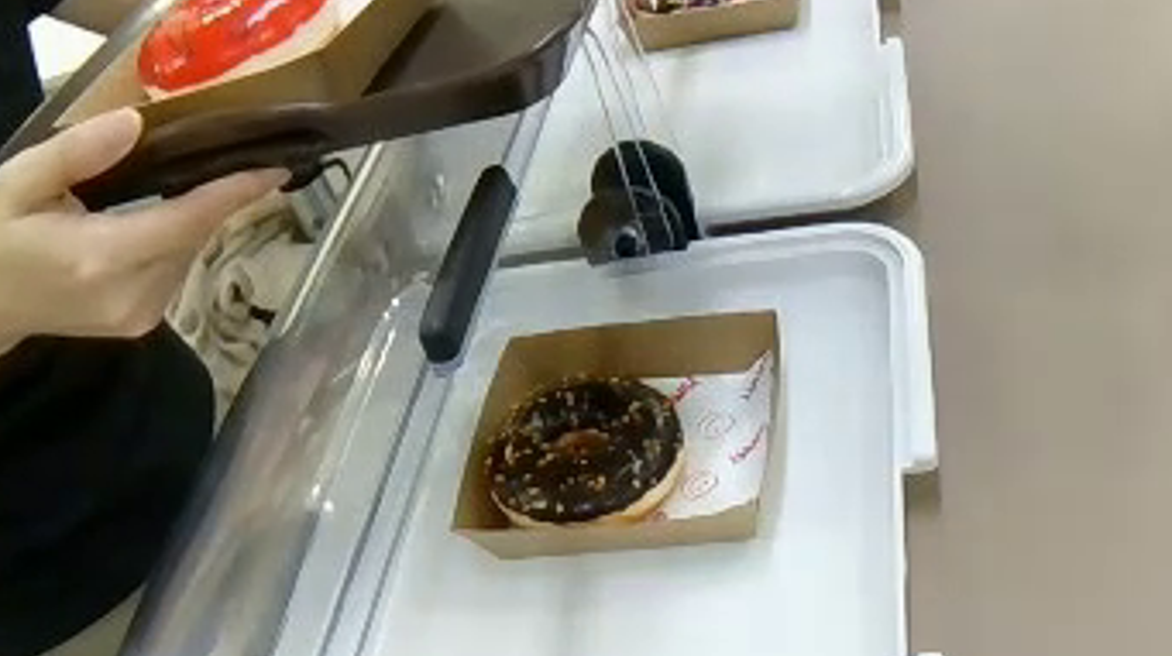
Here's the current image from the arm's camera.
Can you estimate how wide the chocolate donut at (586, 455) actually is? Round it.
around 9 cm
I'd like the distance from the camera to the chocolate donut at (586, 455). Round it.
around 57 cm
